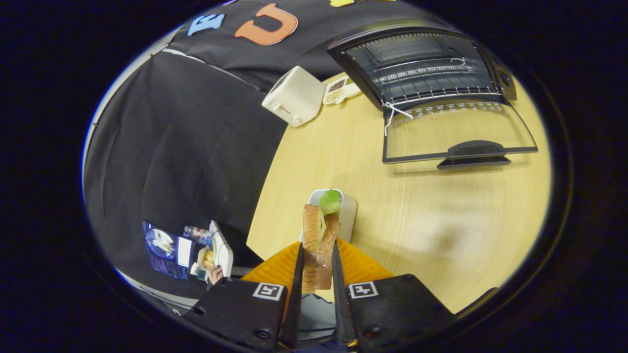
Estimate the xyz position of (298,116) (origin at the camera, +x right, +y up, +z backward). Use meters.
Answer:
(-0.061, 0.216, -0.436)

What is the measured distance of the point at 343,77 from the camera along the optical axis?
45.6 cm

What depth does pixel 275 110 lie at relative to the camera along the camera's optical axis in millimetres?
402

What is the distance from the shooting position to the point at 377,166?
26.8 cm

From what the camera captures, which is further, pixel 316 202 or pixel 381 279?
pixel 316 202

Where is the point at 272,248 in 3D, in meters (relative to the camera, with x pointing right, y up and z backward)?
(-0.124, -0.213, -0.369)

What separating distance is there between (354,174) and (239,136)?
0.697m

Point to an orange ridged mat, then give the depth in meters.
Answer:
[360, 264], 0.091 meters

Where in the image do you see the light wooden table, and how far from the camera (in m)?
(441, 220), 0.156 m

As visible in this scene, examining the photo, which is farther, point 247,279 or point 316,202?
point 316,202

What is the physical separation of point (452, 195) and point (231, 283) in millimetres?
258

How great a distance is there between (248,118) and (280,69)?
1.162ft

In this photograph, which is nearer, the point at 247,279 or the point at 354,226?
the point at 247,279

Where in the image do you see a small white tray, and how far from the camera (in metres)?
(347, 211), 0.240 metres

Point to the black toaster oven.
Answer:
(422, 63)

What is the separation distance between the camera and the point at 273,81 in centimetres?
66.0

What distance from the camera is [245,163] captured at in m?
0.776

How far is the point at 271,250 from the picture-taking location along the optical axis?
0.369 m

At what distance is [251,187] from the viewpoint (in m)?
0.817

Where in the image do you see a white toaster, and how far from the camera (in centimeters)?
[293, 95], 37.4 centimeters

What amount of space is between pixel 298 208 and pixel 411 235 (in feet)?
0.831

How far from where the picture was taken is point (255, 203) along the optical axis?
842mm

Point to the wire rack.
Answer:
[436,78]
